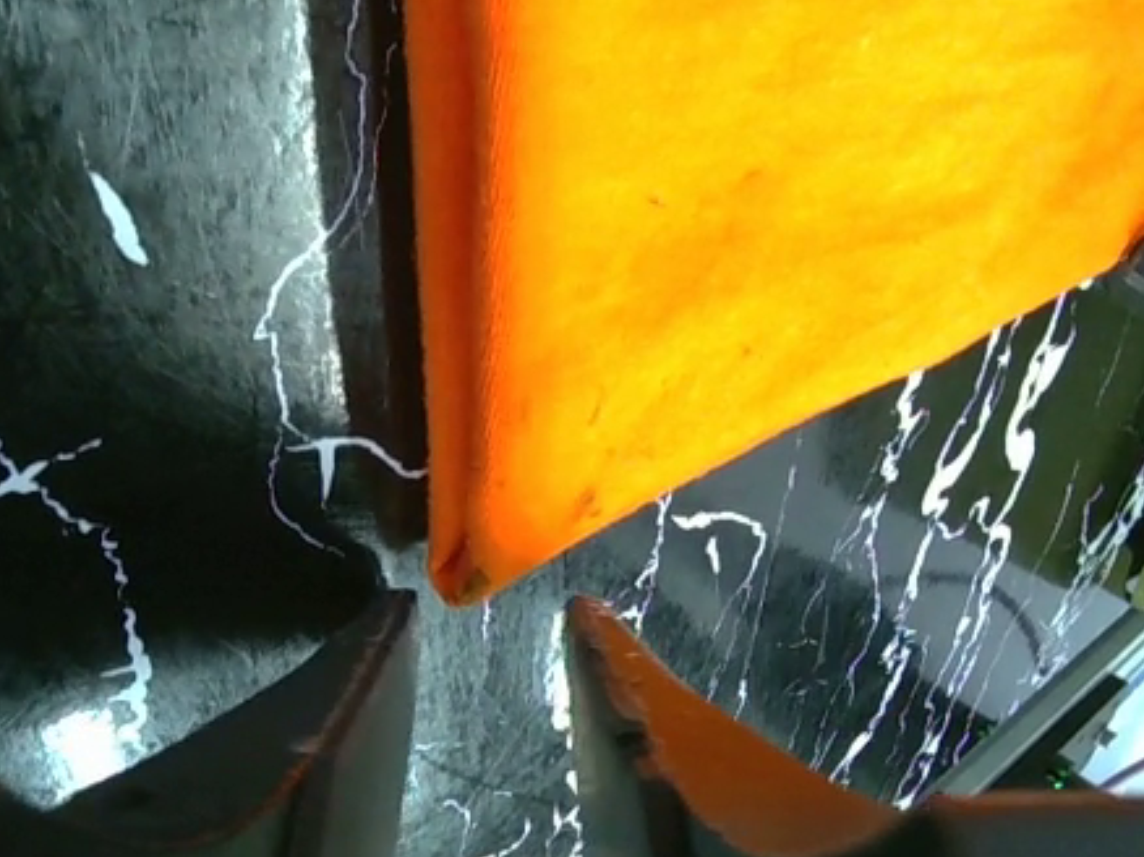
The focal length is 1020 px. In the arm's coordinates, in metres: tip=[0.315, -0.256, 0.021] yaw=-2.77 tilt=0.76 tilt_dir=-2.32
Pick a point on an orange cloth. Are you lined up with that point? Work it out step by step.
Orange cloth: at (779, 121)
Spot straight below the gripper: (437, 587)
Gap right in the picture ≈ 0.050 m
Gap up in the picture ≈ 0.065 m
Picture right, in the arm's axes = (cos(yaw), sin(yaw)) = (cos(-2.77), sin(-2.77)) = (-0.932, -0.363)
Picture up, in the arm's axes = (-sin(yaw), cos(yaw)) = (0.363, -0.932)
Move = gap right * picture right + gap up * picture up = 0.050 * (-0.932, -0.363) + 0.065 * (0.363, -0.932) = (-0.023, -0.079) m
Target = tip + move = (0.315, -0.256) + (-0.023, -0.079) = (0.292, -0.335) m
Length of the move = sqrt((-0.023)^2 + (-0.079)^2) = 0.082 m
Lined up (within 0.02 m)? 0.082 >= 0.02, so no
